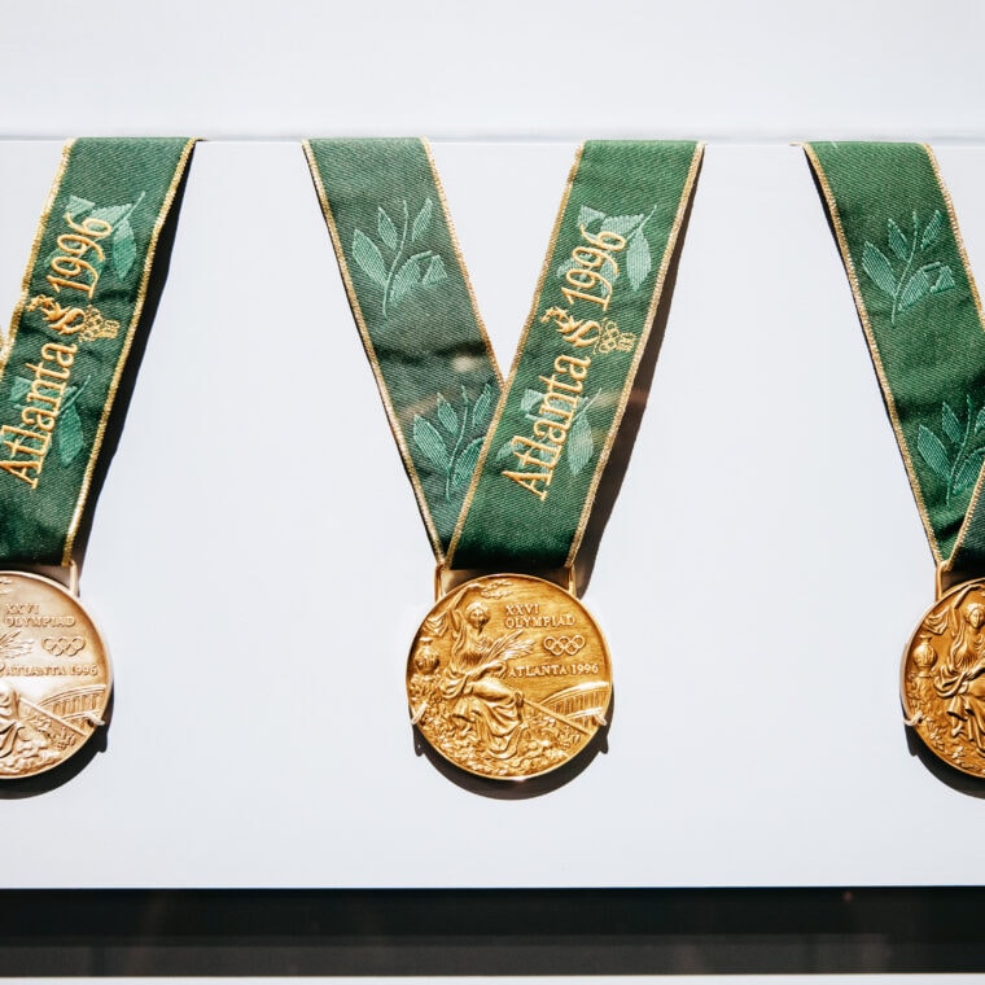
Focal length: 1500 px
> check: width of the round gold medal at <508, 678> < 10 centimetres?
Yes
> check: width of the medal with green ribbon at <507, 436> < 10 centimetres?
Yes
